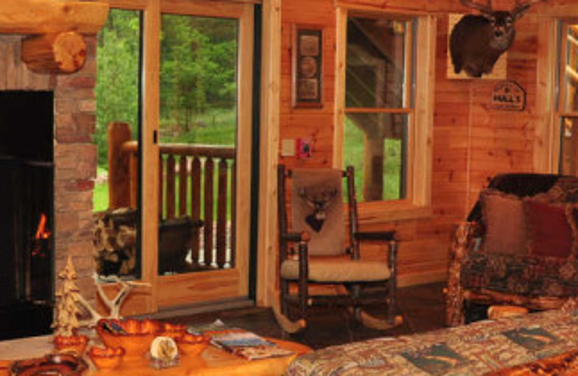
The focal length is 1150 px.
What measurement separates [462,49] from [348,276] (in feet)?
8.07

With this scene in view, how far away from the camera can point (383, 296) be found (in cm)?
671

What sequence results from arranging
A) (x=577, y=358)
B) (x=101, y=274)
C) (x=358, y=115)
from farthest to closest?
(x=358, y=115) → (x=101, y=274) → (x=577, y=358)

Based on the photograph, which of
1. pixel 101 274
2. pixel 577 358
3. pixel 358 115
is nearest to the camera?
pixel 577 358

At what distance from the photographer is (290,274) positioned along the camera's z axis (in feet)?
21.6

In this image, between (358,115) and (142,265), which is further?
(358,115)

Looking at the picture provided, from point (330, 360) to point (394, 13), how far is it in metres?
6.20

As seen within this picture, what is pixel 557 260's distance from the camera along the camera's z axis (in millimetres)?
6600

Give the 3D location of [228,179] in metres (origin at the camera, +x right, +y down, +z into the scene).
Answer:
(-0.39, -0.05, 7.29)

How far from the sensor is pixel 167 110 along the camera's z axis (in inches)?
272

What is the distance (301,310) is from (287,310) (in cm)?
19

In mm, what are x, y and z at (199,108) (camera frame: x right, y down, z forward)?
(-552, -489, 7071)

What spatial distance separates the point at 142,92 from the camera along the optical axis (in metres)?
6.75

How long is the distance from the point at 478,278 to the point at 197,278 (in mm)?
1713

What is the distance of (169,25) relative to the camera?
684 cm

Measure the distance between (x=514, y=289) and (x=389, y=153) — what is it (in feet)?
6.69

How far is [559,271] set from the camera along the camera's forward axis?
21.4 feet

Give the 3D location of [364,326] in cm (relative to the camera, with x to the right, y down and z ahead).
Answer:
(44, 82, 682)

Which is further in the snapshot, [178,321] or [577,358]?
[178,321]

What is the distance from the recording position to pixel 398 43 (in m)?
8.40

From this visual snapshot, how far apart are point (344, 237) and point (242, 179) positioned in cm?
75

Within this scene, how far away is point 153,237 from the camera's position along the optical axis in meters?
6.86

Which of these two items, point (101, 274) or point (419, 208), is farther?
point (419, 208)
